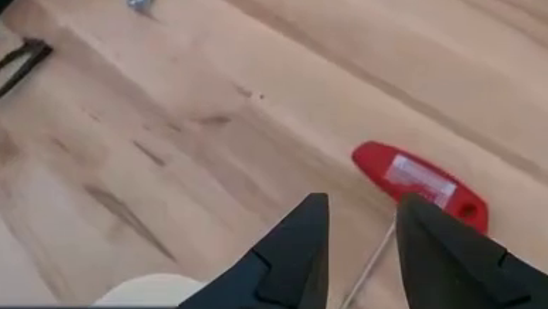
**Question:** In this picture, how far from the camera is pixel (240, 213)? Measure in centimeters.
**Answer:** The depth is 27.4 cm.

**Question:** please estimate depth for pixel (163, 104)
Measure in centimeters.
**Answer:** Its depth is about 32.9 cm.

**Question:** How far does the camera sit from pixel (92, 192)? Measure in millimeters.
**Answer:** The depth is 326 mm.

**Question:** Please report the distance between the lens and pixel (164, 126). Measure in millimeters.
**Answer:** It's roughly 320 mm from the lens.

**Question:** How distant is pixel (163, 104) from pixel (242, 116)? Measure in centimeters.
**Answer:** Just about 6.6 cm.

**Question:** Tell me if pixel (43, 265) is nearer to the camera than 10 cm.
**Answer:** Nope.

